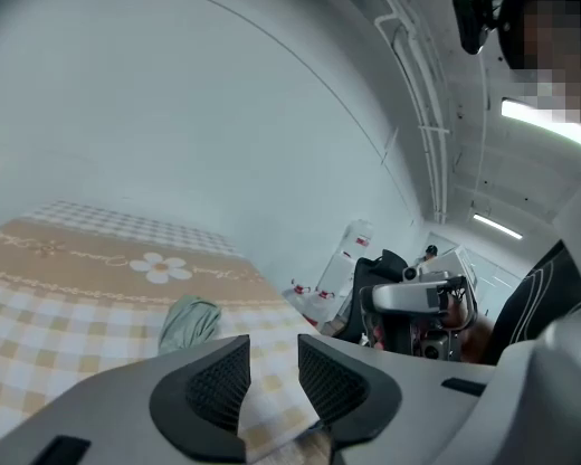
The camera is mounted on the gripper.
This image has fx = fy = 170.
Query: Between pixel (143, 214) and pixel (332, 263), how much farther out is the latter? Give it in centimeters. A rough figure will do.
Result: 115 centimetres
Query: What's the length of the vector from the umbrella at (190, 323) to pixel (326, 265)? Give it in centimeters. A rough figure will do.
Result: 178 centimetres
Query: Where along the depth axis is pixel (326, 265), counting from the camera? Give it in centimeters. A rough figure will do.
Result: 188 centimetres
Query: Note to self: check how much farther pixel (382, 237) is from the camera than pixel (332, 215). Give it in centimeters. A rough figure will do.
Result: 88 centimetres
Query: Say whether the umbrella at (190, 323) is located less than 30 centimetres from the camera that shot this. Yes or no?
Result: yes
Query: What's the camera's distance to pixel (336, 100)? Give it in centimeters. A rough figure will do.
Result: 126 centimetres
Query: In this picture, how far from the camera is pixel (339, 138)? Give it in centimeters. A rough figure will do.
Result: 140 centimetres
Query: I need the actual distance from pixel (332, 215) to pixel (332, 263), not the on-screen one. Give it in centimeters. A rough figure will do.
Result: 56 centimetres
